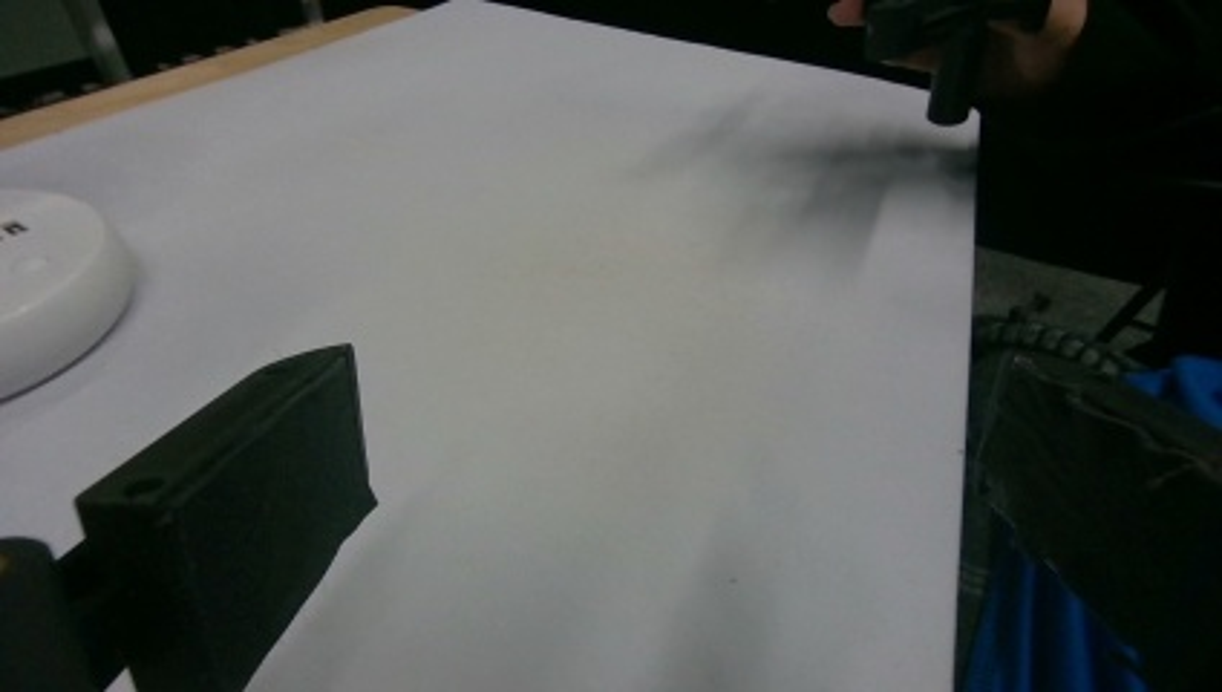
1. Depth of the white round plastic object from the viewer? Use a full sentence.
The picture puts the white round plastic object at a depth of 0.225 m.
